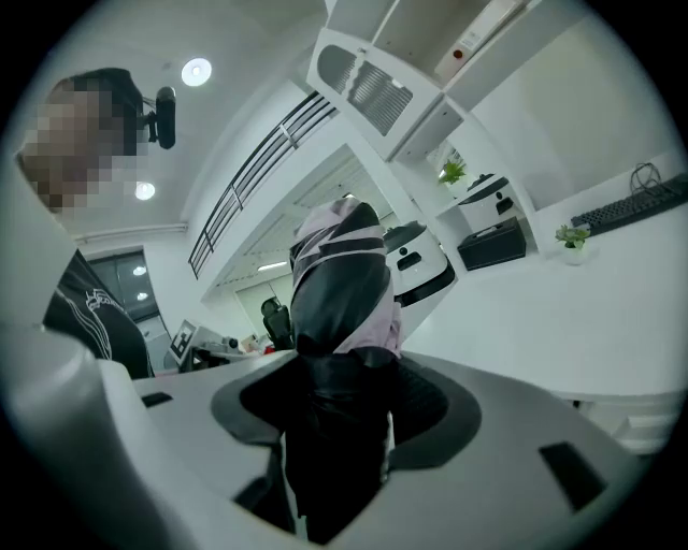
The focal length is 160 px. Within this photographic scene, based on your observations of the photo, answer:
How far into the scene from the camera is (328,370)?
0.275 feet

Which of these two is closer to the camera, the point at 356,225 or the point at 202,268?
the point at 356,225

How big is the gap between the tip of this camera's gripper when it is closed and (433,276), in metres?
1.05

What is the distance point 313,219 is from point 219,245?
3.79 meters

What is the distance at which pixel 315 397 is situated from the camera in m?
0.09

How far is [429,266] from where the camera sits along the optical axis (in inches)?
38.36

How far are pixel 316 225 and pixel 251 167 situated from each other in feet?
11.19

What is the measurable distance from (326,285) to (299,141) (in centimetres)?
293.5

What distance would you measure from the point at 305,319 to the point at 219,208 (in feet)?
13.55

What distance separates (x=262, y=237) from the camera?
10.914ft

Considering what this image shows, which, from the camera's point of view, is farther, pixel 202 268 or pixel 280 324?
pixel 202 268

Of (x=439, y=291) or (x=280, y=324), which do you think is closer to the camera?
(x=439, y=291)

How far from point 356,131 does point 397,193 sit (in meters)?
0.96

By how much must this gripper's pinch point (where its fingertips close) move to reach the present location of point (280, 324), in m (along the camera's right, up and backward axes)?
(-0.718, -0.538, -1.634)

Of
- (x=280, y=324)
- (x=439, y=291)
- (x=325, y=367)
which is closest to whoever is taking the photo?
(x=325, y=367)

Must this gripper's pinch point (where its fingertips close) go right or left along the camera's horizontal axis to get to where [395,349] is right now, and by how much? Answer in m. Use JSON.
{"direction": "right", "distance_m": 0.039}

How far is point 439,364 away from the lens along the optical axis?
7.5 centimetres

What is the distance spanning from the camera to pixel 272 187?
7.137 feet

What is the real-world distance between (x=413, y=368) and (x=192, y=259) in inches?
221.90

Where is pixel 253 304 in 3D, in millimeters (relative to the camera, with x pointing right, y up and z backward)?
(-3040, -1052, -5009)

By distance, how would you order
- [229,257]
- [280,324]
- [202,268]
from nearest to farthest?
[280,324] → [229,257] → [202,268]

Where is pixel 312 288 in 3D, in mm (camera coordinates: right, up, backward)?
(-19, -9, -97)

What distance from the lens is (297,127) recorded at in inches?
79.13

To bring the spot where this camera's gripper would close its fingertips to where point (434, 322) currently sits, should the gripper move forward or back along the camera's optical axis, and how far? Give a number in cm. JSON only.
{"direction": "forward", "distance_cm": 28.1}

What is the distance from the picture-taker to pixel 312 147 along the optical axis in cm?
184.3

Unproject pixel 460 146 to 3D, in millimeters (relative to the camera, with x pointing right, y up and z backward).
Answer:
(1158, 1256, -1150)

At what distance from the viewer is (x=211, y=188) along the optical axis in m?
2.90
